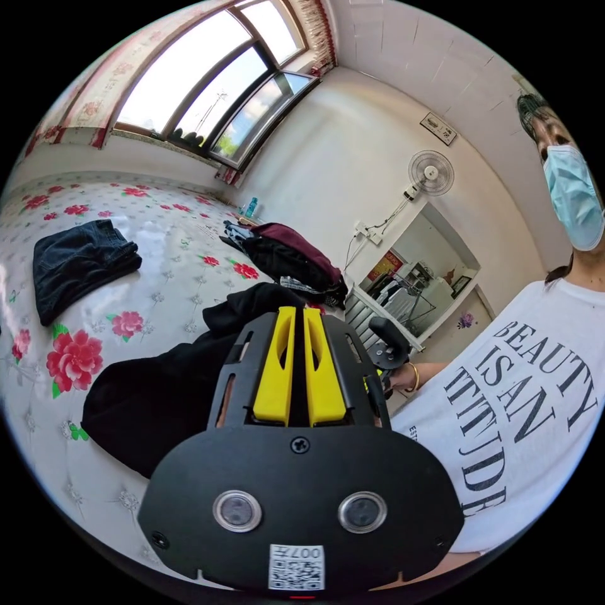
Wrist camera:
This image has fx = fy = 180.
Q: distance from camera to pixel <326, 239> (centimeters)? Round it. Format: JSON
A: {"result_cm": 192}
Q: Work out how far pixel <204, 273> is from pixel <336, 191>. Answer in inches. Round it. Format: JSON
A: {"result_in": 69}
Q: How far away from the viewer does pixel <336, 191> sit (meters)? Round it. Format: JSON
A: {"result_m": 1.70}
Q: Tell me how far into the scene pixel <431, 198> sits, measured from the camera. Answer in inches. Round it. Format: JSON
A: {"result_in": 59}
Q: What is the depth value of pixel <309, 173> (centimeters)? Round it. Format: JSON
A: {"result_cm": 168}
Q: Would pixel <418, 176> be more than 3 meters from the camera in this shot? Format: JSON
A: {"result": false}
